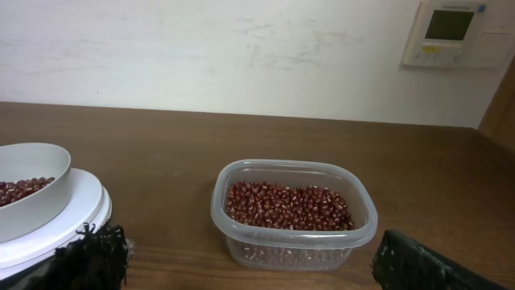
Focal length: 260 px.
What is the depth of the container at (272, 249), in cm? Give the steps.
Physical size ≈ 15.5 cm
Edge pixels: (210, 212), (377, 219)
Apparent size = √((377 - 210)² + (219 - 212)²) = 167 px
Depth = focal length · physical size / apparent size = 260 · 15.5 / 167 = 24.1 cm
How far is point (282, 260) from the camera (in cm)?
25.3
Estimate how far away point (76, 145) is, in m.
0.461
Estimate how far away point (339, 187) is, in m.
0.309
